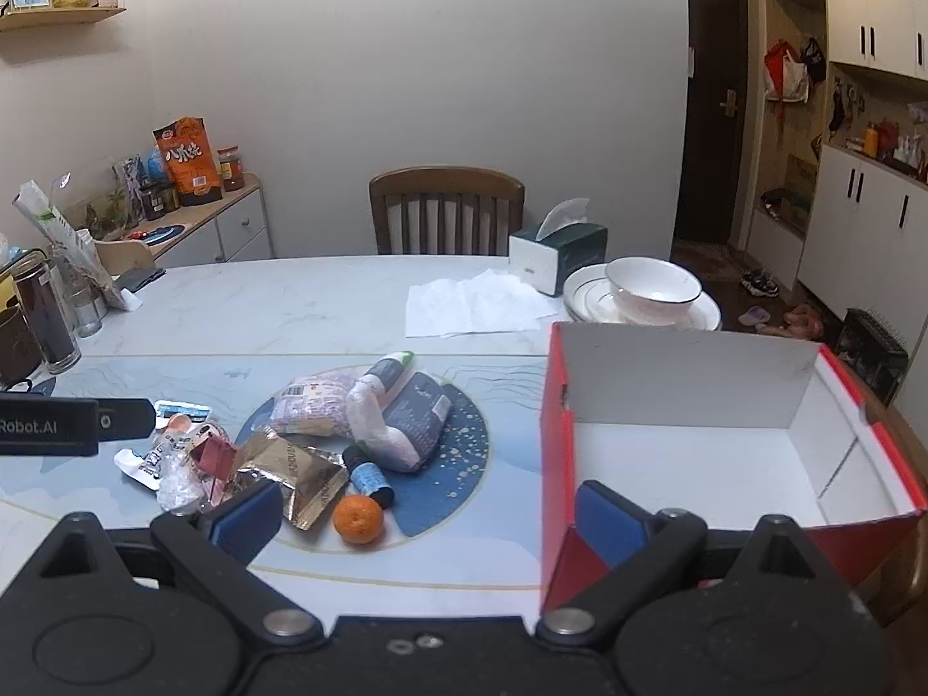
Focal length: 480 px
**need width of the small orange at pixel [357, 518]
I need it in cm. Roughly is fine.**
4 centimeters

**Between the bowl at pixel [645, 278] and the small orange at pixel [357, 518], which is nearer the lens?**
the small orange

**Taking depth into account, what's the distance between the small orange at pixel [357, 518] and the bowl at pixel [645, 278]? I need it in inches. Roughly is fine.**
17 inches

